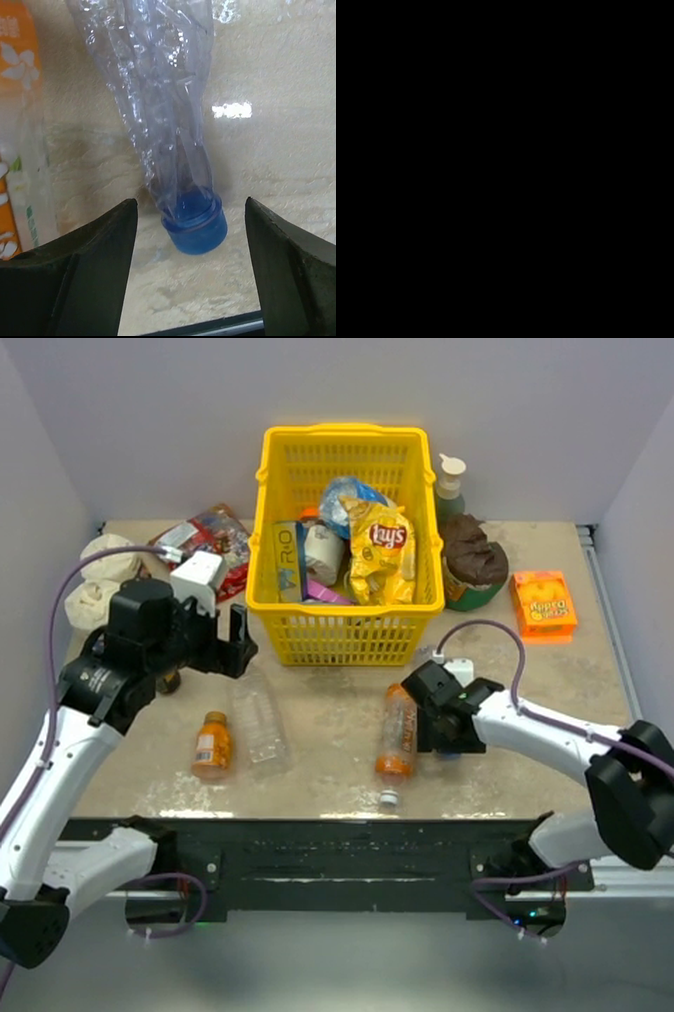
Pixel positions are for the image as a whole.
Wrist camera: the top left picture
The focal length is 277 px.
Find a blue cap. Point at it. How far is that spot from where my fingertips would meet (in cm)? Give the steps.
Where the fingertips would meet: at (190, 205), depth ≈ 14.9 cm
Blue cap: at (196, 225), depth ≈ 13.9 cm
Forward = object depth - fingertip depth = 13.9 - 14.9 = -1.0 cm
Right of the fingertips ≈ 0.3 cm
Down from the fingertips ≈ 0.9 cm
Total distance = sqrt(forward^2 + right^2 + down^2) = sqrt((-1.0)^2 + 0.3^2 + 0.9^2) = 1.4 cm
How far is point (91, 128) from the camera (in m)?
0.14
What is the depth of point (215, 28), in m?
0.12
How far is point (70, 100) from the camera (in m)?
0.13
